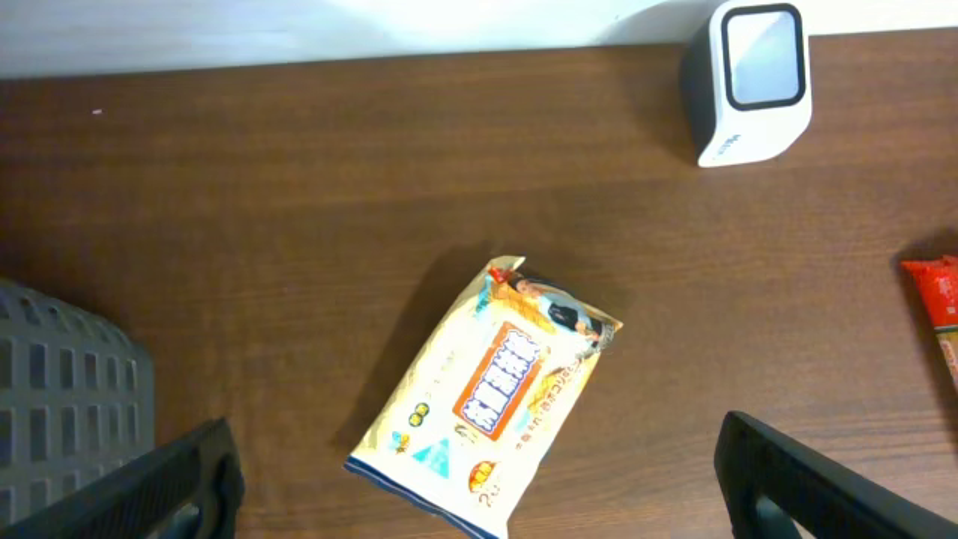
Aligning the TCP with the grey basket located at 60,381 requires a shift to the left.
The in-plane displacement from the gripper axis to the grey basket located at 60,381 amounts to 25.3 cm to the left and 11.4 cm down.
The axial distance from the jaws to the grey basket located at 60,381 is 15.8 cm.
